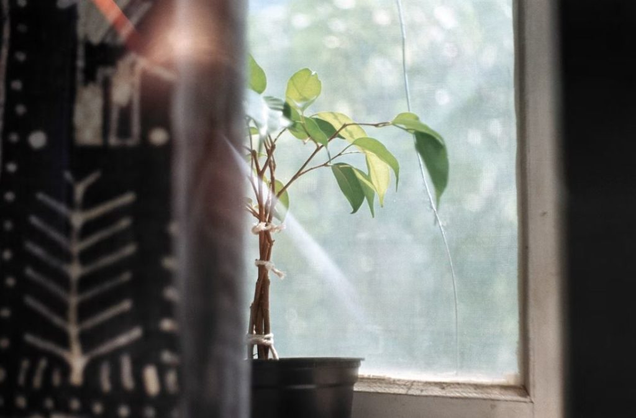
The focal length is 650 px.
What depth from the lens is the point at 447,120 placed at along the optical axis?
0.77 meters

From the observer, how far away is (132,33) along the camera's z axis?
1.28 ft

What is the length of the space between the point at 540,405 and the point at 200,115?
1.65ft

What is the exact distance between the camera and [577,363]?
60 centimetres

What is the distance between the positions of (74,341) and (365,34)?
0.57m

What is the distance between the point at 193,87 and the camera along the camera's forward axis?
38cm

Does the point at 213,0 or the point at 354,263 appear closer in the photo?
the point at 213,0

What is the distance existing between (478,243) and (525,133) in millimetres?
136

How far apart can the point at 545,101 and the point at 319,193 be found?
29 cm

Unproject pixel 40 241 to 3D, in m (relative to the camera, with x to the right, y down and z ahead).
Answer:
(-0.17, 0.02, 0.39)

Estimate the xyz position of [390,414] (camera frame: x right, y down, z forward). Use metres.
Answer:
(0.08, 0.24, 0.75)

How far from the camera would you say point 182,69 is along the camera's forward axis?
0.38m

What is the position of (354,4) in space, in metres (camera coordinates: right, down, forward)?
(0.05, -0.26, 0.82)

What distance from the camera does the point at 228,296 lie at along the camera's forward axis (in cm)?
38

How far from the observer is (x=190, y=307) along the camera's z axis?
37cm

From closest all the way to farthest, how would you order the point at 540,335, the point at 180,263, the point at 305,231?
the point at 180,263 < the point at 540,335 < the point at 305,231

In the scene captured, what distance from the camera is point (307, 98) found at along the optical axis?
2.26 ft

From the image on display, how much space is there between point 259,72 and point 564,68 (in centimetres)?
32

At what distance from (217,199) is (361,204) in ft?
1.08

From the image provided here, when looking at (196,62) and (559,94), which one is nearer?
(196,62)

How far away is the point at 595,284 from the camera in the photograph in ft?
1.96

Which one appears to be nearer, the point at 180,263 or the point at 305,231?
the point at 180,263

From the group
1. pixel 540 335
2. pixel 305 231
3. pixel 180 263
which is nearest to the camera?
pixel 180 263
